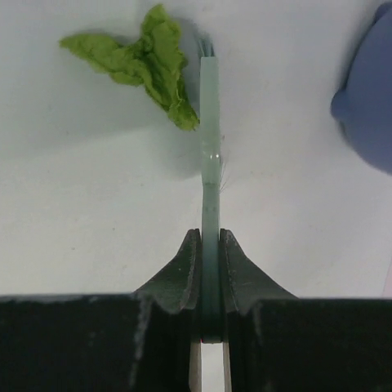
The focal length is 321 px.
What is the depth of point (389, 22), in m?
0.320
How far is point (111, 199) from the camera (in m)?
0.249
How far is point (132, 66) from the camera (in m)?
0.212
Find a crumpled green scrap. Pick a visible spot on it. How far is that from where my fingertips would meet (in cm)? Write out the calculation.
Where the fingertips would meet: pixel (211, 234), depth ≈ 14.9 cm
Crumpled green scrap: pixel (141, 57), depth ≈ 21.5 cm
Forward = object depth − fingertip depth = 21.5 − 14.9 = 6.6 cm
Right of the fingertips ≈ -4.8 cm
Down from the fingertips ≈ -11.2 cm
Distance = √(forward² + right² + down²) = √(6.6² + (-4.8)² + (-11.2)²) = 13.9 cm
